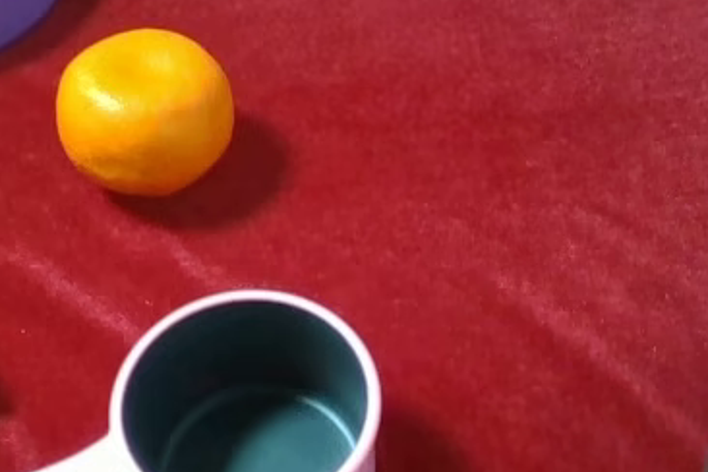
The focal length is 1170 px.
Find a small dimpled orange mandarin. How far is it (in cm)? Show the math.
Pixel: (144, 97)
Endpoints: (57, 112), (233, 112)
Span in pixels = 233 − 57 = 176 px
Actual span ≈ 7.2 cm
Depth = focal length × actual span ÷ span in pixels = 1170 × 7.2 ÷ 176 = 47.9 cm
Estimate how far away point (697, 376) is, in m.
0.424
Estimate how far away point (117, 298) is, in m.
0.473
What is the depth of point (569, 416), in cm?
41.9
